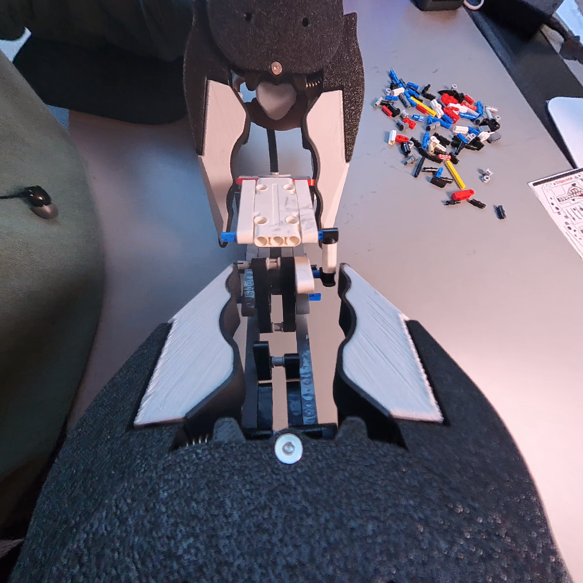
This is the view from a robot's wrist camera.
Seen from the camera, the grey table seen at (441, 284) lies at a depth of 9.6 inches.
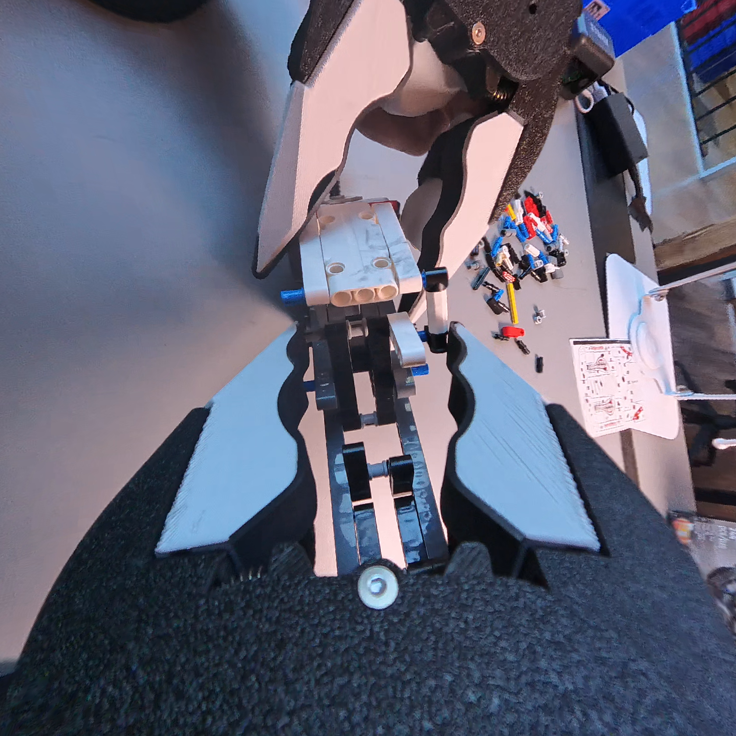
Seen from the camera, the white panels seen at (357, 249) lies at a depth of 5.1 inches.
